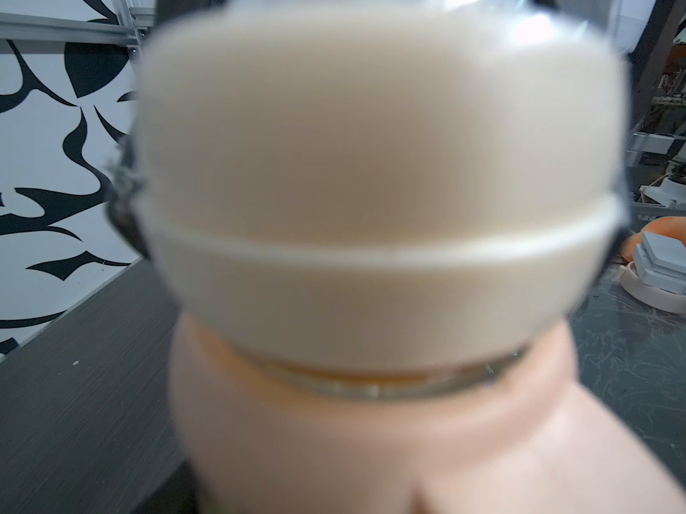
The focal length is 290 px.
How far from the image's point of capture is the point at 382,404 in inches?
2.30

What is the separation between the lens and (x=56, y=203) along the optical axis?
21.96 inches

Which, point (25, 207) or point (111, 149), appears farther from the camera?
point (111, 149)

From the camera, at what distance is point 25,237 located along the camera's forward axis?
519mm

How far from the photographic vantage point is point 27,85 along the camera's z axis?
1.632 feet

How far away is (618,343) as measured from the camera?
0.477 meters

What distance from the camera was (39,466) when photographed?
36.4 centimetres

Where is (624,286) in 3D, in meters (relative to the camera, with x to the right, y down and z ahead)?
(0.605, 0.060, 0.574)

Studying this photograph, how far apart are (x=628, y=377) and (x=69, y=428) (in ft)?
2.607

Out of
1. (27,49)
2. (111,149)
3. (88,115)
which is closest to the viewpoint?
(27,49)

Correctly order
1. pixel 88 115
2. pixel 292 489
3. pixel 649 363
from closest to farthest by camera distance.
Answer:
pixel 292 489
pixel 649 363
pixel 88 115

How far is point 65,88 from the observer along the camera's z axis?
54.9 centimetres

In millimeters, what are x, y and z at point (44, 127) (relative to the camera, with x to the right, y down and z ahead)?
(-512, -209, 527)

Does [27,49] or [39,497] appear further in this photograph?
[27,49]

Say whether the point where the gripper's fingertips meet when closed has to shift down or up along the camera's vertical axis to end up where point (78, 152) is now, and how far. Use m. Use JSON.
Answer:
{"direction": "up", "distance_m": 0.236}

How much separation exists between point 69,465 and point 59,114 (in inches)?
21.04

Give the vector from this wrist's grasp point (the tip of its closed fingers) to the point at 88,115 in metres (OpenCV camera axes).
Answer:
(-0.504, -0.308, 0.496)

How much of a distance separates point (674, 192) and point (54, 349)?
154.1cm

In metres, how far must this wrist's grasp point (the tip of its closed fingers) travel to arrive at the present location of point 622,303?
0.741

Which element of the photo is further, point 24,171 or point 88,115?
point 88,115

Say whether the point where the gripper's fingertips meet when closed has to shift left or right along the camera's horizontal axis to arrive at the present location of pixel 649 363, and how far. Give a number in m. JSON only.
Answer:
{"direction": "right", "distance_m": 0.503}

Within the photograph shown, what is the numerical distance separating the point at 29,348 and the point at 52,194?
0.248 m

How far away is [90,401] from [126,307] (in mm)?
188

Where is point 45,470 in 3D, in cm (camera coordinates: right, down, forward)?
(-33.6, 22.6, 36.0)

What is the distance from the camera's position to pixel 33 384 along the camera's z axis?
17.68 inches

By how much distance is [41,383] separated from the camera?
1.478ft

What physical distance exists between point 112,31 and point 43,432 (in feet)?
2.150
